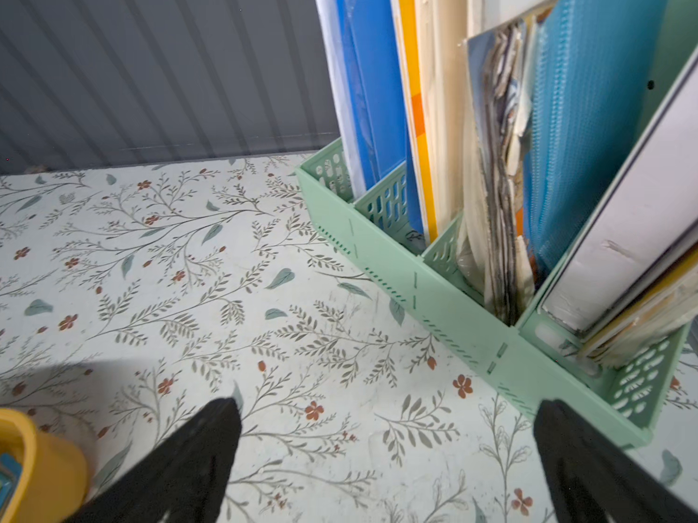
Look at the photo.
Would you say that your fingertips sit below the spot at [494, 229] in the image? yes
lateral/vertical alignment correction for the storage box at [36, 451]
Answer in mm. left: 240 / down: 128
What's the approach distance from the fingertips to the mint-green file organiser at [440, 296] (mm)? 144
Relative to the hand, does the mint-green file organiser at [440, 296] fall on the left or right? right
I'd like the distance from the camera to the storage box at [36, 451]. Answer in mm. 213
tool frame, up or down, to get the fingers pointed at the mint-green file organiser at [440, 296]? down
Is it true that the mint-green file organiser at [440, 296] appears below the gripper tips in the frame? no
